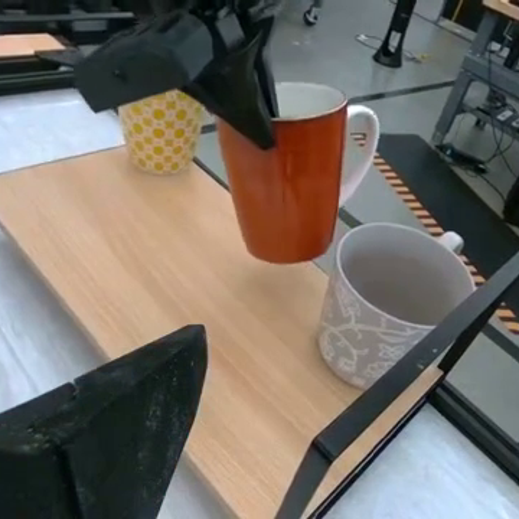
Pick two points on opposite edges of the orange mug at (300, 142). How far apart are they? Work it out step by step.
Actual size: about 12.1 cm
Edge pixels: (287, 83), (326, 250)
Apparent size = sqrt((326 - 287)^2 + (250 - 83)^2) = 171 px
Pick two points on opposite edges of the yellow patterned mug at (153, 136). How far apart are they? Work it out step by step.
Actual size: about 7.5 cm
Edge pixels: (125, 143), (200, 125)
Apparent size = sqrt((200 - 125)^2 + (143 - 125)^2) = 77 px
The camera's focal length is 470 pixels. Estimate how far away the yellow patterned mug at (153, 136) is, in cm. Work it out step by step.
Distance = focal length * actual size / apparent size = 470 * 7.5 / 77 = 45.8 cm
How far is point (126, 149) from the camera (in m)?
0.490
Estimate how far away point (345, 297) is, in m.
0.303
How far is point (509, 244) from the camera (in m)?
2.196
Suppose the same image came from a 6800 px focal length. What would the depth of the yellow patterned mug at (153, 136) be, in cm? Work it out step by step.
Distance = focal length * actual size / apparent size = 6800 * 7.5 / 77 = 662.3 cm
